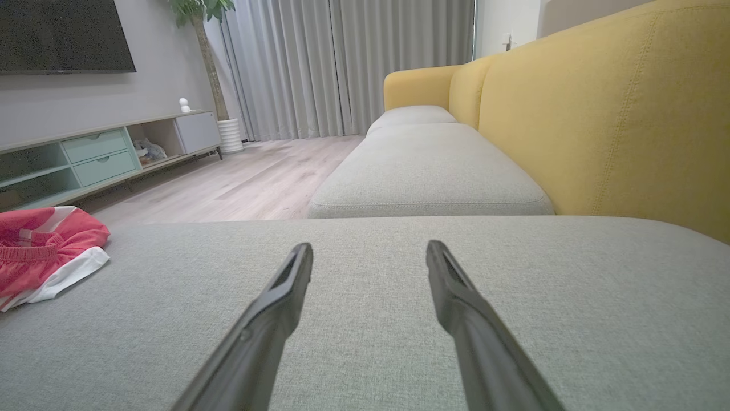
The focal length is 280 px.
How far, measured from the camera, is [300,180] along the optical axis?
2.006 meters

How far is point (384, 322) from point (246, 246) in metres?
0.241

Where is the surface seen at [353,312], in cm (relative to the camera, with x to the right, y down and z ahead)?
(-1.0, 7.6, 25.2)

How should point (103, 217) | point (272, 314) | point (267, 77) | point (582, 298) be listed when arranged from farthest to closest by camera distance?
1. point (267, 77)
2. point (103, 217)
3. point (582, 298)
4. point (272, 314)

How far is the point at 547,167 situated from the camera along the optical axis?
2.170ft

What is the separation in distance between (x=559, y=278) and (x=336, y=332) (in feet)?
0.734

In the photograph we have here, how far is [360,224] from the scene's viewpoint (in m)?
0.436

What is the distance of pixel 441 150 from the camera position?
0.856 m

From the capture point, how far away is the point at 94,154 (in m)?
1.752

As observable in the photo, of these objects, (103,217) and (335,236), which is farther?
(103,217)

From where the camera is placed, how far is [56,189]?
1.704m

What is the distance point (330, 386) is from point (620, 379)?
0.197 m

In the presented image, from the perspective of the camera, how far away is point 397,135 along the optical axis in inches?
45.49

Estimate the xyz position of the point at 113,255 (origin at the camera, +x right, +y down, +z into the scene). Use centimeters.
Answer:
(-37.6, 4.1, 41.0)

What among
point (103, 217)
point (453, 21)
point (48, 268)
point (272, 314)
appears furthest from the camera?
point (453, 21)

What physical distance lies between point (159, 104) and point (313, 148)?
1479 mm

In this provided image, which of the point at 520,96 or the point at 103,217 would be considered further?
the point at 103,217

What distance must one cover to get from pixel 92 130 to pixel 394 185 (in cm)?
214.7

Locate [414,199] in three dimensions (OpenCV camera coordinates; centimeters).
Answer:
(10.7, -6.3, 61.1)

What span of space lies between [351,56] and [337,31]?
30.7 cm

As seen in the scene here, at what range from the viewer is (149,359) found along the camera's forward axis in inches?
9.03

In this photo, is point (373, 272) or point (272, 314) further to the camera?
point (373, 272)

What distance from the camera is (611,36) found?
0.474 metres
